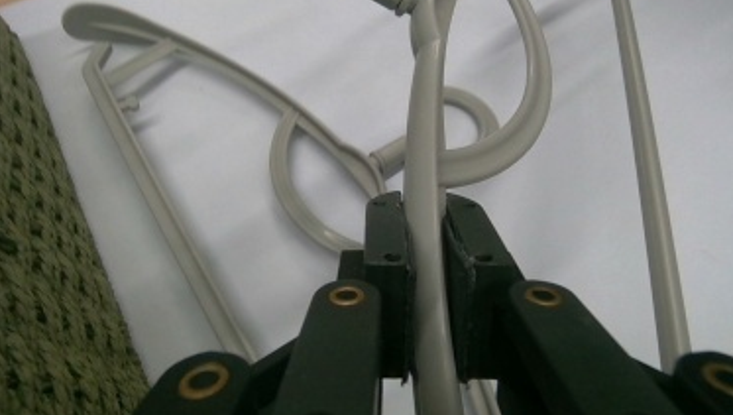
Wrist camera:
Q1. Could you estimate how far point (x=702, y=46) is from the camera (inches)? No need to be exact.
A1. 11 in or so.

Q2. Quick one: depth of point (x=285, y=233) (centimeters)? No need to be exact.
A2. It's roughly 22 cm from the lens.

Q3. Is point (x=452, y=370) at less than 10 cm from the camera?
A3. yep

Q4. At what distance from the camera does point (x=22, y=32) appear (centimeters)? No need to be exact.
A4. Depth: 31 cm.

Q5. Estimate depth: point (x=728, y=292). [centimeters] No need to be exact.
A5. Roughly 20 cm from the viewpoint.

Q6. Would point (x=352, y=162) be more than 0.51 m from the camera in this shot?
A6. nope

